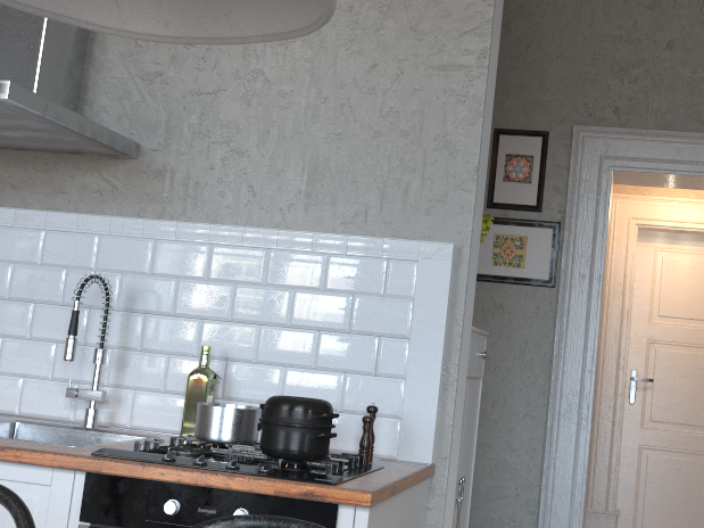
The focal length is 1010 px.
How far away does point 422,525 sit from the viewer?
295cm

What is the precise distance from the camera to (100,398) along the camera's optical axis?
3.16 metres

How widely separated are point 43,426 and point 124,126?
988 mm

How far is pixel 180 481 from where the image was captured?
240 centimetres

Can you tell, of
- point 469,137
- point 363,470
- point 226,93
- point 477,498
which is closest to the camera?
point 363,470

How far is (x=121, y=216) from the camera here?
333 cm

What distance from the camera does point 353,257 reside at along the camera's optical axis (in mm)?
3113

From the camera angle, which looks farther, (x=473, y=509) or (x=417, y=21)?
(x=473, y=509)

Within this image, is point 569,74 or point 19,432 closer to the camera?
point 19,432

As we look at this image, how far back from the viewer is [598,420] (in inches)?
257

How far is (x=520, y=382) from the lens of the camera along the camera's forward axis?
16.1ft

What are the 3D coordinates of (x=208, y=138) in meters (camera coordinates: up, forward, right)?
(0.41, 3.33, -0.46)

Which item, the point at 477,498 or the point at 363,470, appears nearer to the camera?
the point at 363,470

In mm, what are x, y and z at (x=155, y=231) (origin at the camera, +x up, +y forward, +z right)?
(104, 3290, -621)

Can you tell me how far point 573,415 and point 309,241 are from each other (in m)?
2.21

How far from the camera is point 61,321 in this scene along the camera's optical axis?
3336 mm

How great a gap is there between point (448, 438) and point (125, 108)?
1.52 m

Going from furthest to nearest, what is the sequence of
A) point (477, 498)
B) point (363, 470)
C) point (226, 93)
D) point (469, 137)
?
point (477, 498) > point (226, 93) > point (469, 137) > point (363, 470)

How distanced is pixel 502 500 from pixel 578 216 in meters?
1.44

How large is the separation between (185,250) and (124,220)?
236 millimetres

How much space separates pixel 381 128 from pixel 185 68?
2.29 feet

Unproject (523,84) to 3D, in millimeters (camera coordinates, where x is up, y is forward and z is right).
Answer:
(917, 5082, 877)

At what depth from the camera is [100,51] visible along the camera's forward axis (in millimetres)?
3466
